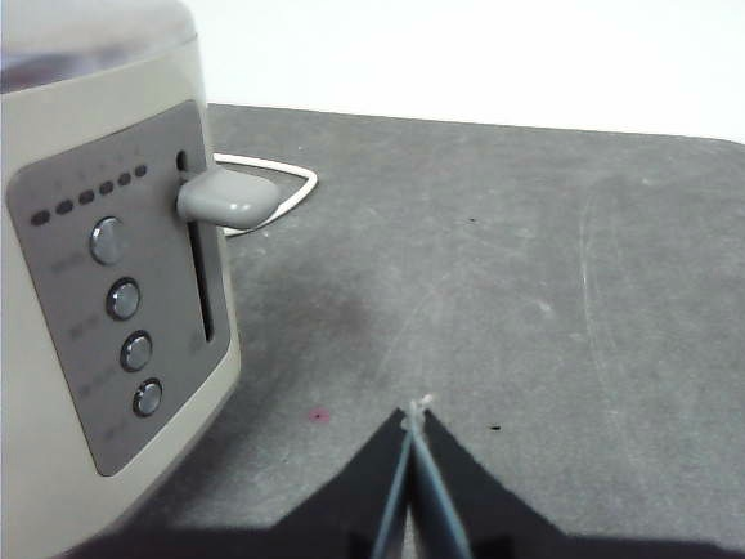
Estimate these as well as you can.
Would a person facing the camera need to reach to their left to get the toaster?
No
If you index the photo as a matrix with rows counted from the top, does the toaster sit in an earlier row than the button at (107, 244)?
No
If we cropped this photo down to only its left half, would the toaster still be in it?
Yes
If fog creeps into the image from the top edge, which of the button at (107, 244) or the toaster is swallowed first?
The button
